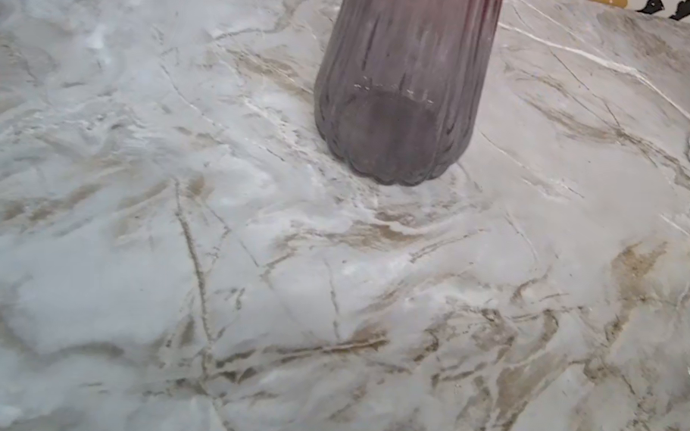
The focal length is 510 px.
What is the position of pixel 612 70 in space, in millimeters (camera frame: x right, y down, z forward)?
(244, -124, 421)

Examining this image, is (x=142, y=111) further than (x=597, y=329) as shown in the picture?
Yes

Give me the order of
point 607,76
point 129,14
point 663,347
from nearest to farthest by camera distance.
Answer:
point 663,347 → point 129,14 → point 607,76

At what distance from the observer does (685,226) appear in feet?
1.065

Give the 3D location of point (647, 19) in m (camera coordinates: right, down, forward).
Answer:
(0.329, -0.200, 0.491)

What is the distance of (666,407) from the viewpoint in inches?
9.85

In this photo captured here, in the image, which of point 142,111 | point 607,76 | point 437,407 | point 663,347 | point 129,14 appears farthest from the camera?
point 607,76

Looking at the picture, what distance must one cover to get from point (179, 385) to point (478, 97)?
19.4 cm

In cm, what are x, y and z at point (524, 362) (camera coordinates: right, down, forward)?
(9.4, 7.2, 25.6)

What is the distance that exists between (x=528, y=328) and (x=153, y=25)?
29.9cm

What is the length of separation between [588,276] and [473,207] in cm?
8.0

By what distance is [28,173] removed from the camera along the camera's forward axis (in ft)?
0.943

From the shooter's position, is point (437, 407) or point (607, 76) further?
point (607, 76)

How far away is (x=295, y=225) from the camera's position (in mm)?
288

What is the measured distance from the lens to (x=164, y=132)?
31.3 centimetres

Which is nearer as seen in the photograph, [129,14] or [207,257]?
[207,257]

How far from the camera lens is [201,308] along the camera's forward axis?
0.842ft

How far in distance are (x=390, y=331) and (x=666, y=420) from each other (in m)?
0.152

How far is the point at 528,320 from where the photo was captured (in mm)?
270

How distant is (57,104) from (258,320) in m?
0.165

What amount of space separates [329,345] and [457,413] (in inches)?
2.66

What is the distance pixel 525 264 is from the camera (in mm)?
291

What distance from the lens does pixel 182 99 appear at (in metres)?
0.328
